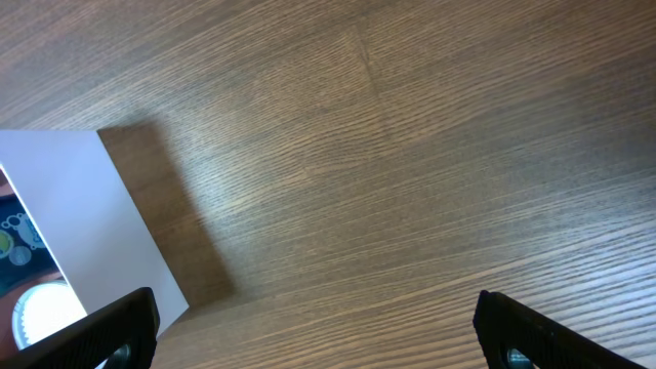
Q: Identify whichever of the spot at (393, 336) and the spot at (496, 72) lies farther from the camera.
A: the spot at (393, 336)
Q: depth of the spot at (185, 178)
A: 0.30 meters
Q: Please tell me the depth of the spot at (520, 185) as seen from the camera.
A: 0.26 meters
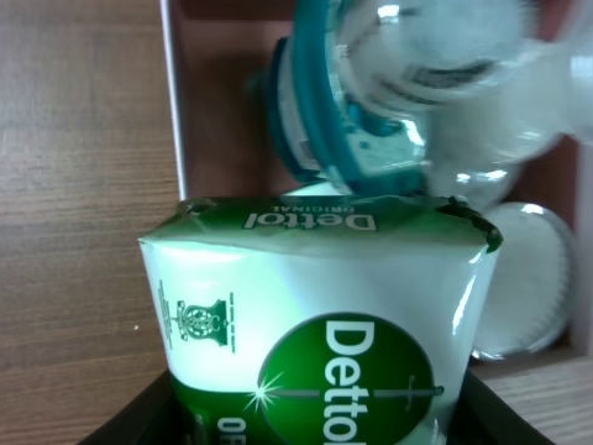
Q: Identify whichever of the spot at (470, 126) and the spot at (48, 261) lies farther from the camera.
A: the spot at (48, 261)
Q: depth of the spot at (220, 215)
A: 0.07 meters
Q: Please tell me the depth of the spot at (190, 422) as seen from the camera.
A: 0.07 meters
